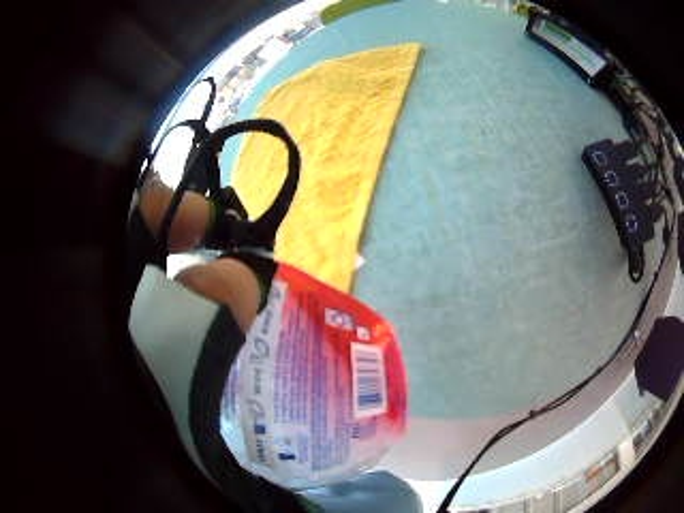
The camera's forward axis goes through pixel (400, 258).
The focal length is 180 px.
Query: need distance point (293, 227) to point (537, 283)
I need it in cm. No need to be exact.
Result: 22 cm
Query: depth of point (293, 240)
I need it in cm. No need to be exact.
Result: 15 cm
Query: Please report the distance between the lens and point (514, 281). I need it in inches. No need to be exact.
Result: 5 in
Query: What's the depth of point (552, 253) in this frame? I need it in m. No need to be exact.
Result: 0.10 m
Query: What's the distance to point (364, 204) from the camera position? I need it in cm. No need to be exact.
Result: 13 cm
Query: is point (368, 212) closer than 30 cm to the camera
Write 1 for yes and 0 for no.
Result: 1
